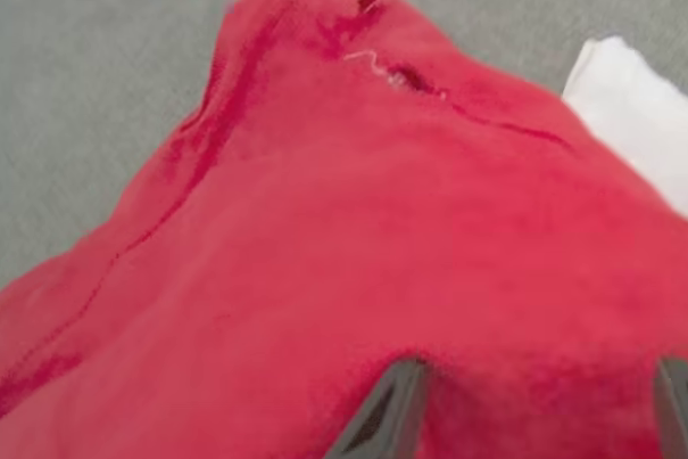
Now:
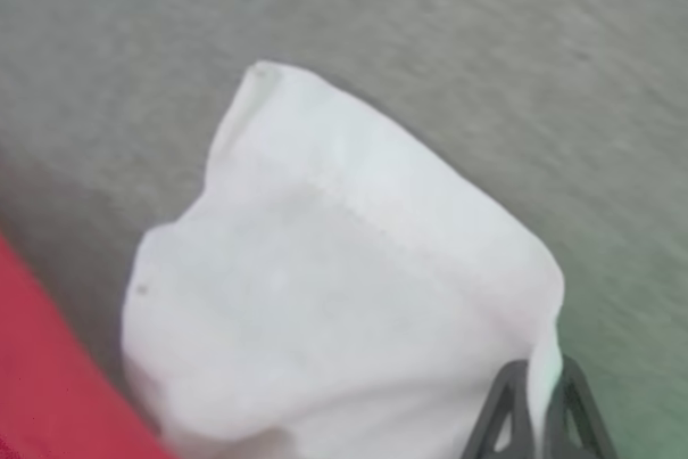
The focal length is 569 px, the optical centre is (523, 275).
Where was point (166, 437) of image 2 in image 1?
[672, 202]
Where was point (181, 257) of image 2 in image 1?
[665, 115]
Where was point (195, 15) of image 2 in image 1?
[638, 5]
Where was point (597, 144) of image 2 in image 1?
out of view
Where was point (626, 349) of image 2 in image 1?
out of view
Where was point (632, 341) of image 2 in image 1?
out of view
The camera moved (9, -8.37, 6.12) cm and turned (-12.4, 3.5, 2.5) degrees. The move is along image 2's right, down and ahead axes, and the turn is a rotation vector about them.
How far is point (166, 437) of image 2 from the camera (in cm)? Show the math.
Same point in image 1: (672, 202)
Lens distortion: small
Without the rotation = (672, 202) rotated by (12.4, -3.5, -2.5) degrees = (636, 67)
Shift in x = 636 − 166 = 470 px
Pixels from centre = 636 − 523 = 113 px
Depth = (focal length × move right − pixels from centre × move ahead) / shift = (569 × 9 − 113 × 6.12) / 470 = (5121 − 691.56) / 470 = 4429.44 / 470 = 9.4 cm
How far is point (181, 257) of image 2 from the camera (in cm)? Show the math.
Same point in image 1: (665, 115)
Lens distortion: small
Without the rotation = (665, 115) rotated by (12.4, -3.5, -2.5) degrees = (629, -32)
Shift in x = 629 − 181 = 448 px
Pixels from centre = 629 − 523 = 106 px
Depth = (focal length × move right − pixels from centre × move ahead) / shift = (569 × 9 − 106 × 6.12) / 448 = (5121 − 648.72) / 448 = 4472.28 / 448 = 10.0 cm
